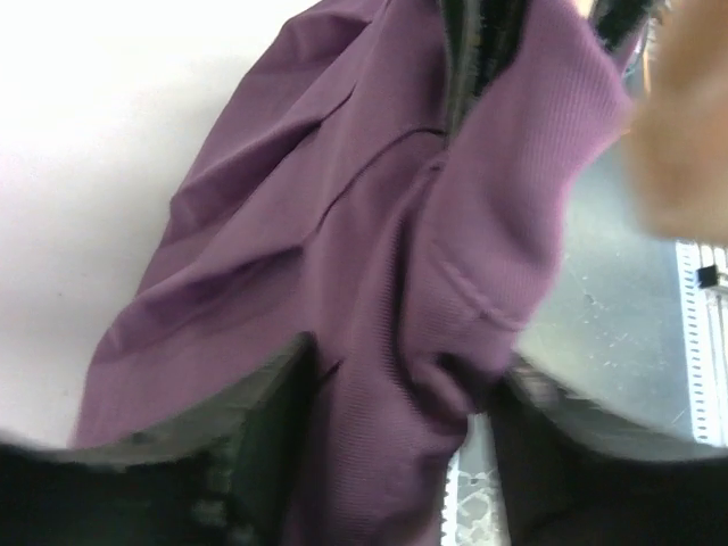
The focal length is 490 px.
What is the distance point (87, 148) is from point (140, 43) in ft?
0.363

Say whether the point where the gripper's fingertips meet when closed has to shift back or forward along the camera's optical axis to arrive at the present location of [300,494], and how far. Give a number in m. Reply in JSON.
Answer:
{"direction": "back", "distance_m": 0.035}

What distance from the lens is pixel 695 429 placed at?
0.574 metres

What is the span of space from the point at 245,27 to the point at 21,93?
0.199 m

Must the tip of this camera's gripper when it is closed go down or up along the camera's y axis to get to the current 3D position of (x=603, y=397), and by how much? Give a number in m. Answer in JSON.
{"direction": "down", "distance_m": 0.121}

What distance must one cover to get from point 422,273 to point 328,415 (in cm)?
4.2

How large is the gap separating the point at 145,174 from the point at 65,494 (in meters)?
0.414

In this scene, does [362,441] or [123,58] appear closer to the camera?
[362,441]

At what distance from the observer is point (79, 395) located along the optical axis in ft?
1.175

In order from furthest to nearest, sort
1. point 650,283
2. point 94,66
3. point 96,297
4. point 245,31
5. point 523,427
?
point 650,283 > point 245,31 > point 94,66 > point 96,297 > point 523,427

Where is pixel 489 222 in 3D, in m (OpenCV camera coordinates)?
(0.022, -0.009, 0.082)

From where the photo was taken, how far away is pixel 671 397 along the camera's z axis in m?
0.571

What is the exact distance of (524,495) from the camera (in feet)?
0.265

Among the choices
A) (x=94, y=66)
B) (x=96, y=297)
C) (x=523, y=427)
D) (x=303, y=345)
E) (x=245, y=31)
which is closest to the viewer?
(x=523, y=427)

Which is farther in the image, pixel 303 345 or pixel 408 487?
pixel 303 345

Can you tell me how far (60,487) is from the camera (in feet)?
0.131

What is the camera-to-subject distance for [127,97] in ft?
1.390

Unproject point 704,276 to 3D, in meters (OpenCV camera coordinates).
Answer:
(0.472, 0.006, 0.642)

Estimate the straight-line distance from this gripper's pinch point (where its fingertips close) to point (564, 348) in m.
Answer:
0.438

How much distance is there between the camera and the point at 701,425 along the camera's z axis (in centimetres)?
57.9

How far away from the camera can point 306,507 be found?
0.371ft

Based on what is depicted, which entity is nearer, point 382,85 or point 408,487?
point 408,487

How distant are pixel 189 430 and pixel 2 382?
1.138 feet

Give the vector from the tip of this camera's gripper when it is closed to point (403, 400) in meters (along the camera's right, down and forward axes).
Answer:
(-0.002, 0.006, -0.052)

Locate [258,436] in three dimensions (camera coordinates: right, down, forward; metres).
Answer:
(-0.018, 0.027, 0.084)

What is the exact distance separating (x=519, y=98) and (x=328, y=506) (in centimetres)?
9.1

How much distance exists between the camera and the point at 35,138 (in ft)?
1.280
